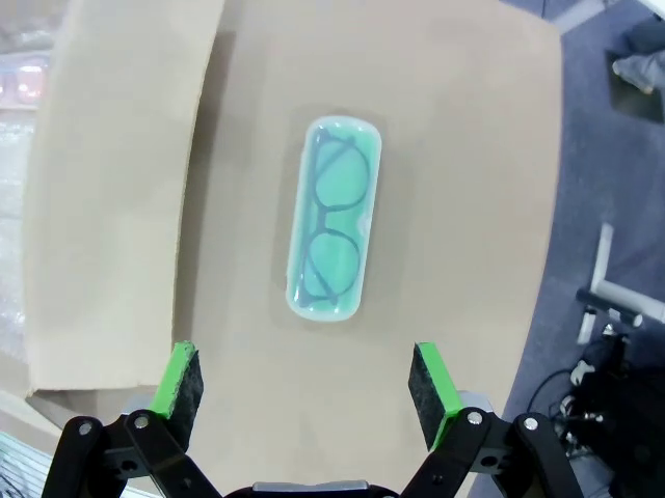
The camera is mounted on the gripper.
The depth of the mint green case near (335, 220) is 29.1 cm.
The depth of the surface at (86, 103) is 21.8 cm.
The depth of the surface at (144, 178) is 25.6 cm.
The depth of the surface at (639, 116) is 116.1 cm.
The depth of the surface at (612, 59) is 112.6 cm.
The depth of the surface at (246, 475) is 35.2 cm.
